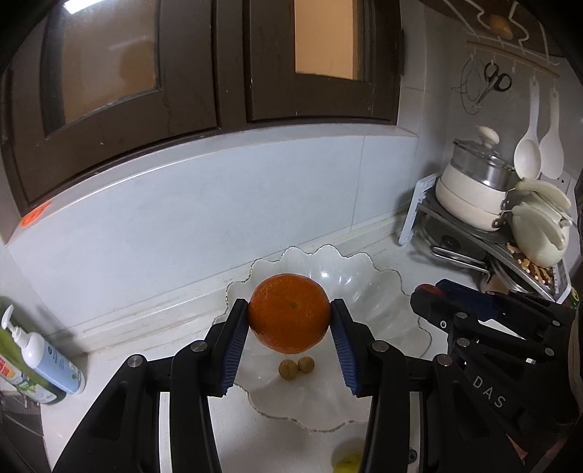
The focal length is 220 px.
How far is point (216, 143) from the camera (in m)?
0.255
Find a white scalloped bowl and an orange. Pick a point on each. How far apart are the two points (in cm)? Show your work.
White scalloped bowl: pixel (316, 400), depth ≈ 23.3 cm
Orange: pixel (288, 316), depth ≈ 10.1 cm
Gap across the image ≈ 16.5 cm
Depth gap = 23.3 - 10.1 = 13.2 cm
Total distance = sqrt(gap across the image^2 + depth gap^2) = sqrt(16.5^2 + 13.2^2) = 21.1 cm
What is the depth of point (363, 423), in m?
0.211
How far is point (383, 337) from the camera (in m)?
0.296
